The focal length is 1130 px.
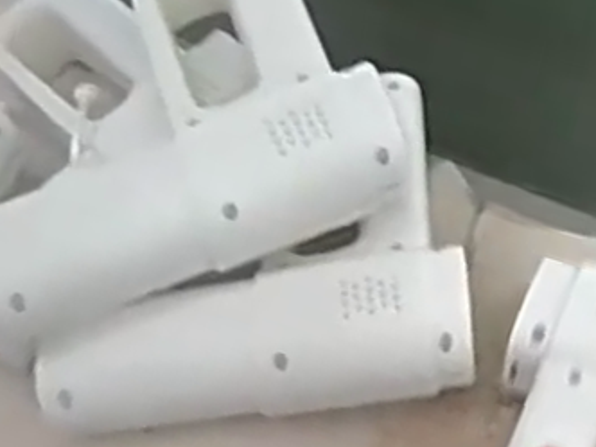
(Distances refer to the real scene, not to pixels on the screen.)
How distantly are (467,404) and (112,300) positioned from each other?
18.3 cm

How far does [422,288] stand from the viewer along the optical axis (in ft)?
1.716

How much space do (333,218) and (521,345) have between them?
110 mm

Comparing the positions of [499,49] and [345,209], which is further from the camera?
[499,49]

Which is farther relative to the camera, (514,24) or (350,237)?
(514,24)

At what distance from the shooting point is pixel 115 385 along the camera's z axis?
21.00 inches

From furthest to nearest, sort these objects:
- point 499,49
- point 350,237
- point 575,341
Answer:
1. point 499,49
2. point 350,237
3. point 575,341

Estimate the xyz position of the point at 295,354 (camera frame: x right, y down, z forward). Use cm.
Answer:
(-0.1, 6.1, 52.1)

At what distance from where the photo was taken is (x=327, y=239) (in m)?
0.579

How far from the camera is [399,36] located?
122.8 centimetres

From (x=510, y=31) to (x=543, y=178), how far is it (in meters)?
0.104

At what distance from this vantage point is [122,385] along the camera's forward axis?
0.534 metres

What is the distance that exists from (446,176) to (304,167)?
138 millimetres

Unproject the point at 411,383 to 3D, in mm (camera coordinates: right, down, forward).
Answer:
(54, 76, 533)

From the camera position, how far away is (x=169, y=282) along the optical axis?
536 mm

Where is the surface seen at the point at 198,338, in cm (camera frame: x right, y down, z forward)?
(-4.7, 5.4, 53.4)

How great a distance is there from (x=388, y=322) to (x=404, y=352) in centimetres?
1.6

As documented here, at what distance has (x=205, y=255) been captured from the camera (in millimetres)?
536

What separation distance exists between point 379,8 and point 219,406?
763 millimetres

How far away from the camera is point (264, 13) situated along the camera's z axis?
58.9 cm

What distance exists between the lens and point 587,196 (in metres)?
0.800

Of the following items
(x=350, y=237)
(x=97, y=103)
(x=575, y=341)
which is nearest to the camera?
(x=575, y=341)
